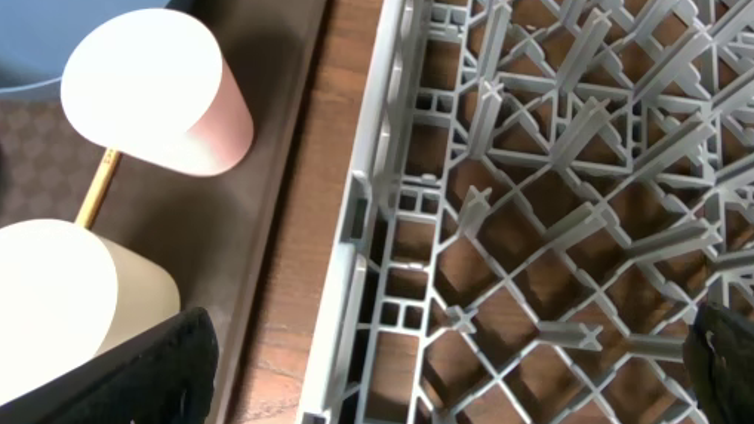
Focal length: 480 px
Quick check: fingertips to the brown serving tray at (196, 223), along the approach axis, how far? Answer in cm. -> Approx. 18.4 centimeters.
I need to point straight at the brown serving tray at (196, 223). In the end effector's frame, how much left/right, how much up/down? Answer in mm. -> The gripper should go 154 millimeters to the left and 82 millimeters down.
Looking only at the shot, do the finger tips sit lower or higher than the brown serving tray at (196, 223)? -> In the shot, the finger tips appear lower than the brown serving tray at (196, 223).
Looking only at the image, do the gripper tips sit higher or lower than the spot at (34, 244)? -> In the image, the gripper tips appear lower than the spot at (34, 244).
